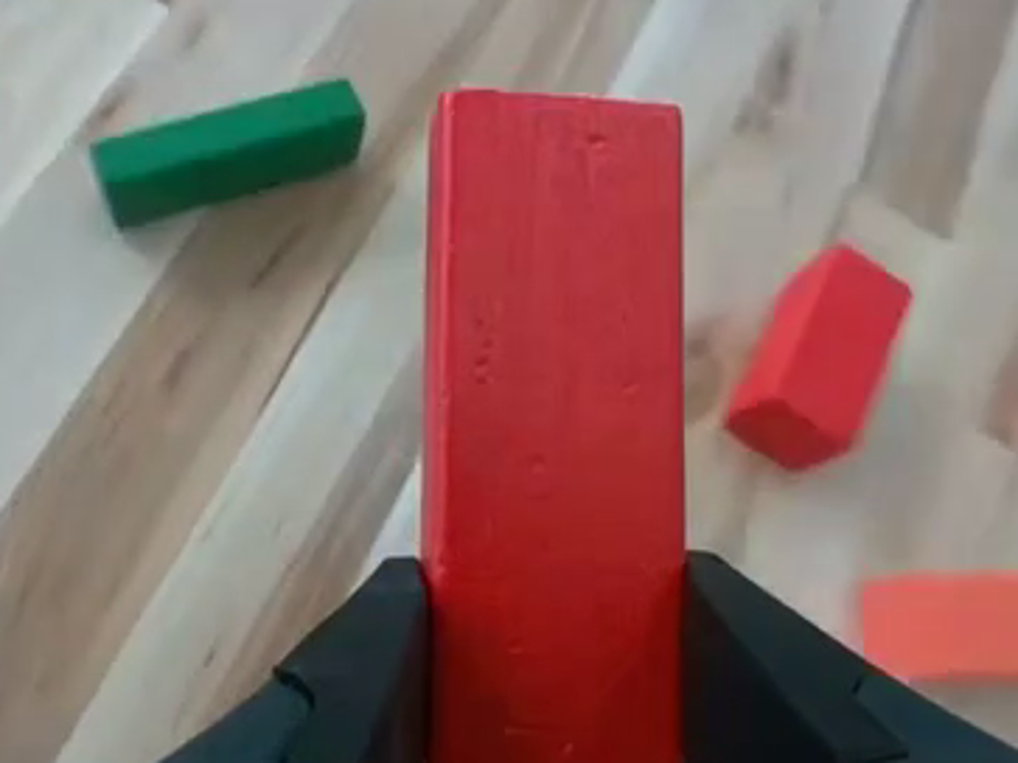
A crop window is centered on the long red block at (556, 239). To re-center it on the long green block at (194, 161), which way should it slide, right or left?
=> left
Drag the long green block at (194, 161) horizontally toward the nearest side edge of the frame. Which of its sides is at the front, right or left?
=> left
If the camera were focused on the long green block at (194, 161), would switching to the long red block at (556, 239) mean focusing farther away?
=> no
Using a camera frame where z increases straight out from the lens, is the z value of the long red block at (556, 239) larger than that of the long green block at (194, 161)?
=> no
